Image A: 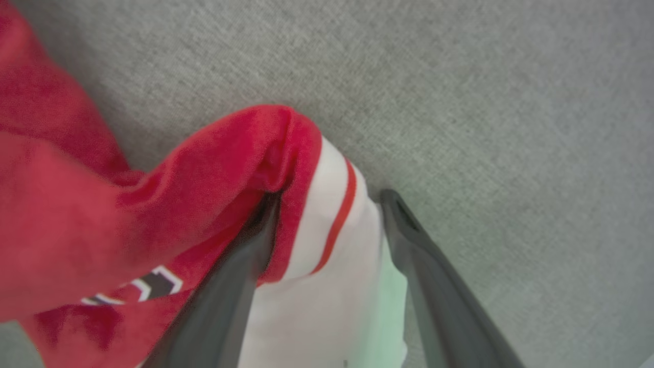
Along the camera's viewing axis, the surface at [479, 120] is 0.090 m out.
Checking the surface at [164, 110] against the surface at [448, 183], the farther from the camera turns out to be the surface at [448, 183].
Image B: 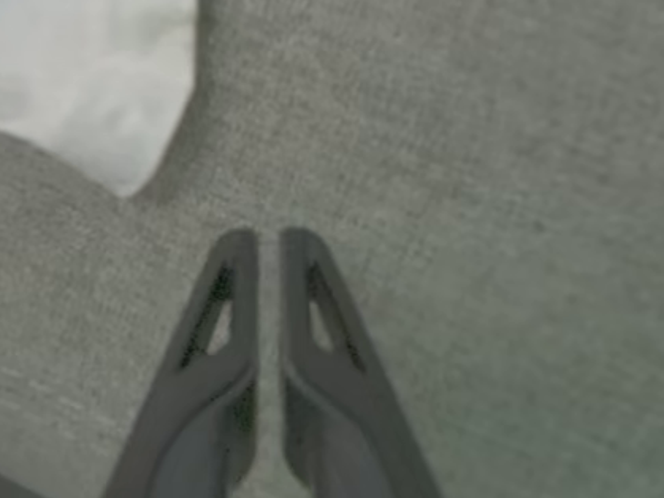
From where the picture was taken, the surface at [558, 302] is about 0.149 m away.
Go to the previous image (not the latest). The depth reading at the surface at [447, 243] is 0.104 m.
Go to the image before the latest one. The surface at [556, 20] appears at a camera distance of 0.086 m.
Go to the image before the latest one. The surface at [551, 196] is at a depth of 0.108 m.
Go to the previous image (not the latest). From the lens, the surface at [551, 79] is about 0.092 m away.
